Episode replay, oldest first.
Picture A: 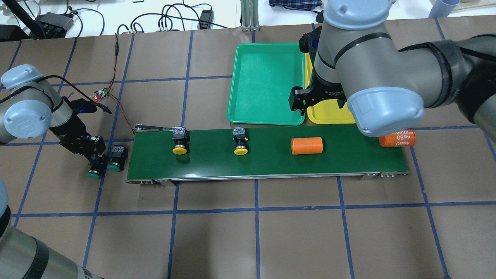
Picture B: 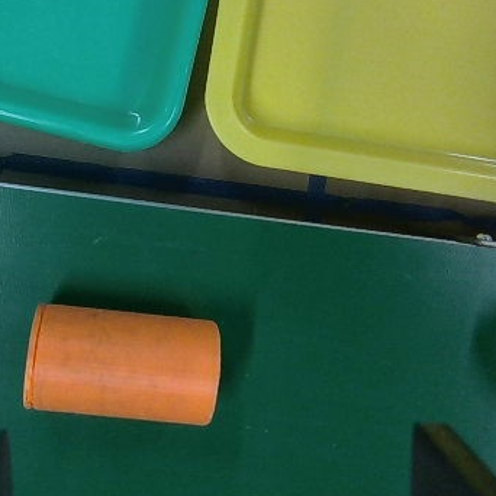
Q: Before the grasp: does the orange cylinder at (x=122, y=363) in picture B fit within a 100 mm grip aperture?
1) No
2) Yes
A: 2
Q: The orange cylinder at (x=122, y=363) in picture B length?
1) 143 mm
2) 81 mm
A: 2
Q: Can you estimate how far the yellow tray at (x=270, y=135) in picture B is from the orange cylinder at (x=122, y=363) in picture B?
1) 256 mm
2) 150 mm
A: 2
